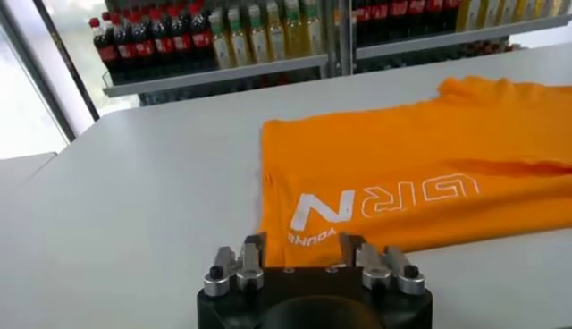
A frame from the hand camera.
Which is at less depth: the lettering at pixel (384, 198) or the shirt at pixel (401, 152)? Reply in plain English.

Looks like the lettering.

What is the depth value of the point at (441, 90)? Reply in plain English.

Maybe 21.2 in.

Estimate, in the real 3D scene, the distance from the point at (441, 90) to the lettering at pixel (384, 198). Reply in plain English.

13.2 in or so.

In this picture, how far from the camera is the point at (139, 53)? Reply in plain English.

Maybe 42.9 in.

